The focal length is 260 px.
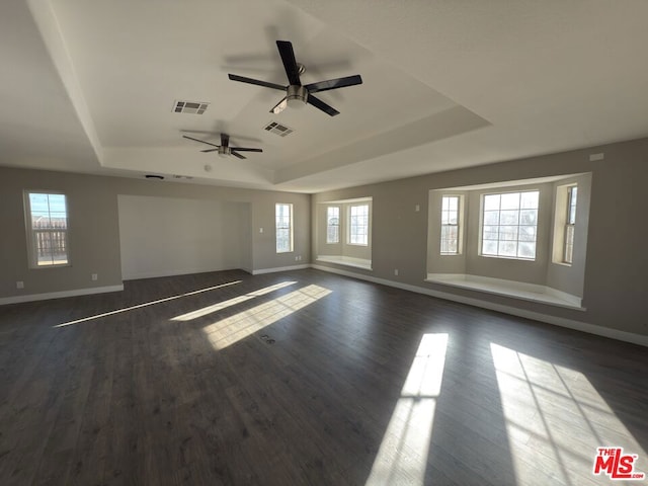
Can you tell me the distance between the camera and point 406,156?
158 inches

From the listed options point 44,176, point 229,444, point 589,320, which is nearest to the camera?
point 229,444

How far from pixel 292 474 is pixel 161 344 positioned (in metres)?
2.52

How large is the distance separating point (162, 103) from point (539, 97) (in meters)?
4.12

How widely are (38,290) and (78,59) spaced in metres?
5.04

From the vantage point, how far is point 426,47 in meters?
1.60

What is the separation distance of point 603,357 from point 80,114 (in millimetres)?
6324

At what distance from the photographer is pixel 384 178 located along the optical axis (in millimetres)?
5957

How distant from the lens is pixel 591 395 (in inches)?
90.2

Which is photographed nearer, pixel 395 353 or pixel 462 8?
pixel 462 8

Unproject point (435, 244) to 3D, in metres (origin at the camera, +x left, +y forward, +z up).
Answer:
(-2.48, 5.70, -0.03)

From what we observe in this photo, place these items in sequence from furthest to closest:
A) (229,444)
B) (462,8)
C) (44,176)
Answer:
(44,176) > (229,444) > (462,8)

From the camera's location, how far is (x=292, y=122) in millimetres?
4074

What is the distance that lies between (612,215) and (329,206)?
21.7ft

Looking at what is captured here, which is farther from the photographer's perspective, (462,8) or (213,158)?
(213,158)

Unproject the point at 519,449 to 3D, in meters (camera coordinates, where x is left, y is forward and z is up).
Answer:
(-1.33, 1.75, -1.40)

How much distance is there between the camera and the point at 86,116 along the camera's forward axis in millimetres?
3102

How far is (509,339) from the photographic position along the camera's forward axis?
337 cm

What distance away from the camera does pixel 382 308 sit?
4.65 m

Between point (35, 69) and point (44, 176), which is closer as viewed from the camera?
point (35, 69)

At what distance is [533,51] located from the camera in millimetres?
1622

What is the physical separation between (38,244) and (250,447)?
6.25m

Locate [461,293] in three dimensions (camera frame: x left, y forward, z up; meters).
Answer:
(-2.66, 4.98, -0.97)
